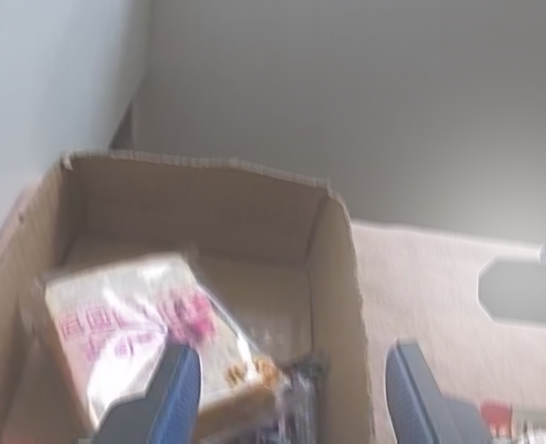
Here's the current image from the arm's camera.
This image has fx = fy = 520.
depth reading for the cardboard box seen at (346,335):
24.6 centimetres
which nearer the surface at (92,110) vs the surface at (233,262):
The surface at (233,262)
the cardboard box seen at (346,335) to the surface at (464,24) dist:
63.0 centimetres
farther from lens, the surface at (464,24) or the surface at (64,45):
The surface at (464,24)
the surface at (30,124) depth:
35.6 centimetres
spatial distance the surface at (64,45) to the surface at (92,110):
12.5 centimetres
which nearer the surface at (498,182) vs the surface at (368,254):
The surface at (368,254)
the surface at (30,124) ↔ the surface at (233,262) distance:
18.6 centimetres
